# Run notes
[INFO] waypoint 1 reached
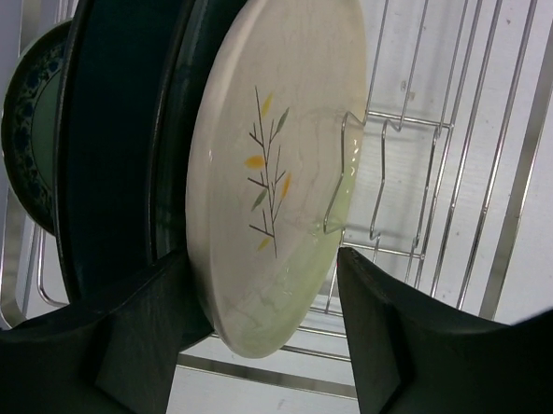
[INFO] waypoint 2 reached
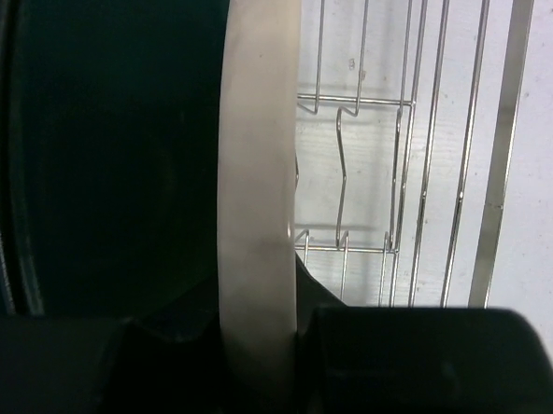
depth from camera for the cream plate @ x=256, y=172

0.065 m

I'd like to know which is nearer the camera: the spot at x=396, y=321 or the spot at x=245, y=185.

The spot at x=396, y=321

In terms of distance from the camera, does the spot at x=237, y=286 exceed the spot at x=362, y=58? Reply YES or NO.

NO

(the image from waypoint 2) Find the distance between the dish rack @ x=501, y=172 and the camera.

0.291 m

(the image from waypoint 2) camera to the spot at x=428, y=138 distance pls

0.285 m

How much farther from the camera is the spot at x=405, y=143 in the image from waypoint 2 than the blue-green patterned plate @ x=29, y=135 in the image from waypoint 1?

0.076 m

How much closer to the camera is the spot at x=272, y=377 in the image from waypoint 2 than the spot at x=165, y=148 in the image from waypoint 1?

0.058 m

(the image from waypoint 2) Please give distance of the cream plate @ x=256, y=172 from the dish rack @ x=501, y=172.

0.292 m

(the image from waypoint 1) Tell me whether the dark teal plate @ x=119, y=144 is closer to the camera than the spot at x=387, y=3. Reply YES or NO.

YES

